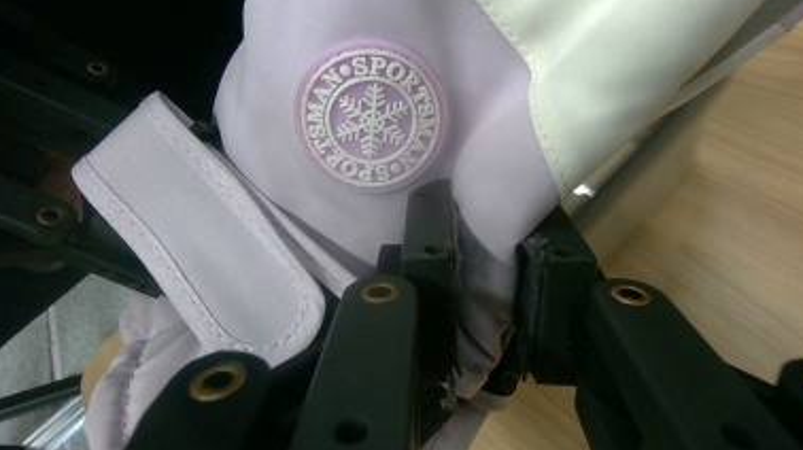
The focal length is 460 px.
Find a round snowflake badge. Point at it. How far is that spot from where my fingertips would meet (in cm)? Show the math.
Where the fingertips would meet: at (469, 228), depth ≈ 11.2 cm
Round snowflake badge: at (370, 119), depth ≈ 8.7 cm
Forward = object depth - fingertip depth = 8.7 - 11.2 = -2.5 cm
Right of the fingertips ≈ -2.1 cm
Down from the fingertips ≈ -2.2 cm
Distance = √(forward² + right² + down²) = √((-2.5)² + (-2.1)² + (-2.2)²) = 3.9 cm
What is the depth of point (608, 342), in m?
0.065
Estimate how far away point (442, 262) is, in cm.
7.3
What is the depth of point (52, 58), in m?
0.128
